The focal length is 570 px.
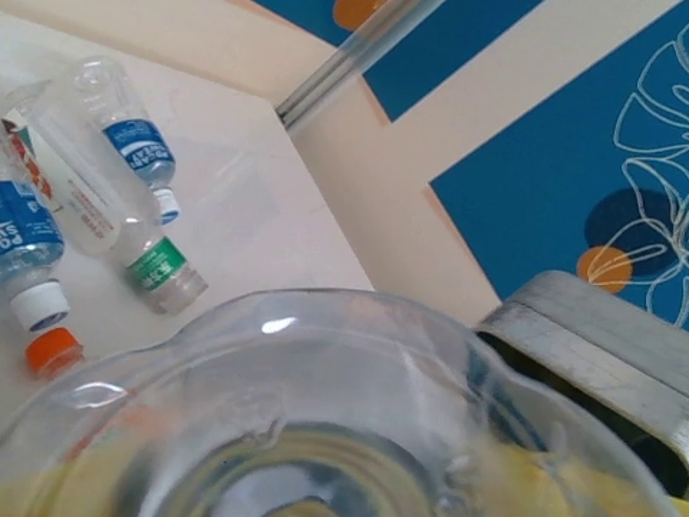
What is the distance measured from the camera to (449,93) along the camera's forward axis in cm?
82.8

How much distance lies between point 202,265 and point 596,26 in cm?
58.0

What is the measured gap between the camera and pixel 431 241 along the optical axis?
843mm

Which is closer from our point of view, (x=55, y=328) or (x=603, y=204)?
(x=55, y=328)

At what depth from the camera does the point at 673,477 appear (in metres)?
0.094

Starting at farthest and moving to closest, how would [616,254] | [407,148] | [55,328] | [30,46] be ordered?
1. [407,148]
2. [616,254]
3. [30,46]
4. [55,328]

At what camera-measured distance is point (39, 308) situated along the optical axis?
33.1 cm

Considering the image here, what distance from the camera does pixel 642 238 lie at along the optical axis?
0.715 meters

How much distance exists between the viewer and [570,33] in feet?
2.461

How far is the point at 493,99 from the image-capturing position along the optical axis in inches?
31.44

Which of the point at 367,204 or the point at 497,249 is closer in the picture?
the point at 497,249

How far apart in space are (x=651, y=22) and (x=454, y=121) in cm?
25.8

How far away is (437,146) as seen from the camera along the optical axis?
837 millimetres

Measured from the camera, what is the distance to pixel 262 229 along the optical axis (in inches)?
26.08

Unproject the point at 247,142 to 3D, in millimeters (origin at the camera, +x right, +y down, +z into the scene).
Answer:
(-132, -156, 754)

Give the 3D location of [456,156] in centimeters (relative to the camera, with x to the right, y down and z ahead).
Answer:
(15.9, -14.6, 82.5)

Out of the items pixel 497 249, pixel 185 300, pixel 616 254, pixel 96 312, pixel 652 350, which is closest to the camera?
pixel 652 350

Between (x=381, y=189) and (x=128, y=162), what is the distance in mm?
475

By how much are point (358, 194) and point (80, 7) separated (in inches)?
18.67

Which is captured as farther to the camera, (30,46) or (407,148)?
(407,148)

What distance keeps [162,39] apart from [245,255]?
0.941 ft

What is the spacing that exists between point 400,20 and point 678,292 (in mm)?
525

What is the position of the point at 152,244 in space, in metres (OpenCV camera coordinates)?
(-0.151, -0.011, 0.433)
